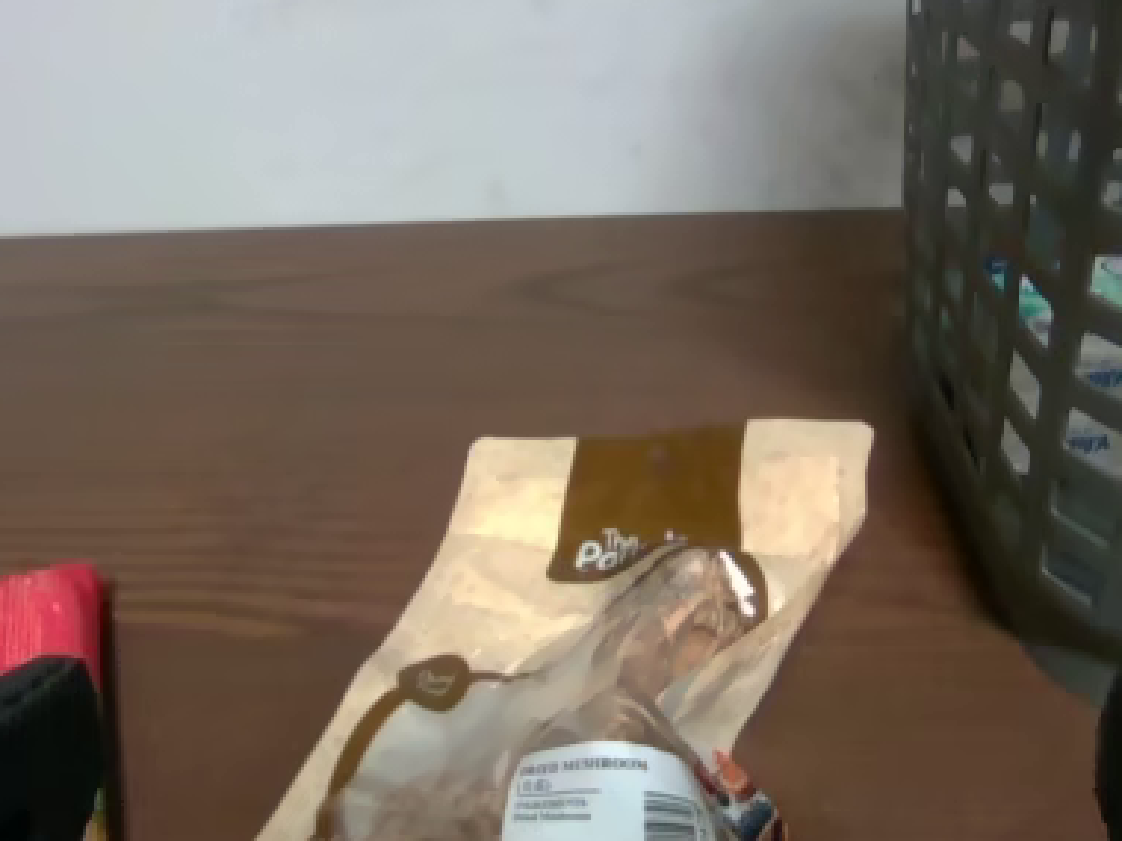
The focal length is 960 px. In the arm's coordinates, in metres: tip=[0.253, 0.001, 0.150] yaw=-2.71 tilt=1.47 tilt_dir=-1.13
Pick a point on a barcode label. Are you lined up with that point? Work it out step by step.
Barcode label: pixel (612, 824)
Where the gripper would land if it went straight down: below the image
Error right in the image ≈ 0.009 m
Error up in the image ≈ 0.062 m
Image right, in the arm's axes = (cos(yaw), sin(yaw)) = (cos(-2.71), sin(-2.71)) = (-0.908, -0.418)
Image up, in the arm's axes = (-sin(yaw), cos(yaw)) = (0.418, -0.908)
Move = error right × image right + error up × image up = 0.009 × (-0.908, -0.418) + 0.062 × (0.418, -0.908) = (0.018, -0.060) m
Target = tip + move = (0.253, 0.001) + (0.018, -0.060) = (0.271, -0.059) m
Length of the move = √(0.018² + (-0.060)²) = 0.063 m
Lined up (within 0.02 m)? 0.063 ≥ 0.02, so no
